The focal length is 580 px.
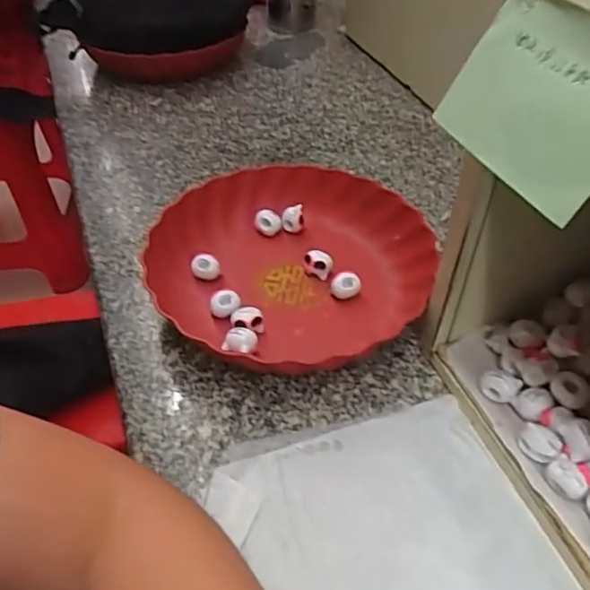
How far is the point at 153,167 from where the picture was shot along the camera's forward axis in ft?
2.326

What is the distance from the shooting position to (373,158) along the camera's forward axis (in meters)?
0.716

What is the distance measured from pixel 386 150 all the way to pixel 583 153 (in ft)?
1.663

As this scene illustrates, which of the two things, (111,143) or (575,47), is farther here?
(111,143)

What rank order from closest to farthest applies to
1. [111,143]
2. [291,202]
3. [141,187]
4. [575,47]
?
[575,47] < [291,202] < [141,187] < [111,143]

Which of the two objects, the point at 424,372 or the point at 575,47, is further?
the point at 424,372

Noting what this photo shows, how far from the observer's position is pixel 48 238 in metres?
1.721

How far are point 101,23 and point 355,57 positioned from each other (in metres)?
0.415

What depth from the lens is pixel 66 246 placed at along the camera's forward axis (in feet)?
5.801

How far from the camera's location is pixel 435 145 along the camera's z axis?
73.4 centimetres

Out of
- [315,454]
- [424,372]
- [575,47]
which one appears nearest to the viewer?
[575,47]

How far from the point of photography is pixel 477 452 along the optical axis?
1.350 ft

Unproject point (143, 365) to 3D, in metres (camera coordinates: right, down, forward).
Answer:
(-0.125, 0.058, 0.477)

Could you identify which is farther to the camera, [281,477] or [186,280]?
[186,280]

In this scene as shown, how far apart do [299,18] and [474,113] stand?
3.141 feet

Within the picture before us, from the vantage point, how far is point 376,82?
34.47 inches

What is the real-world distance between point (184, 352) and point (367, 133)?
0.432 m

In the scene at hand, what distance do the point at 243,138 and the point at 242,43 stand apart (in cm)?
34.7

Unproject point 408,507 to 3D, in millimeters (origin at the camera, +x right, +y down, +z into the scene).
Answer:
(74, 138, 377)

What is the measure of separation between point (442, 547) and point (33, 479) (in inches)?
9.55

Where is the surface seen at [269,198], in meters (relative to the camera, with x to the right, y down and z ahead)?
(-0.026, -0.100, 0.597)

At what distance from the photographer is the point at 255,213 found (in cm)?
59.9

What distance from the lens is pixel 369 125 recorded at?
79.0cm
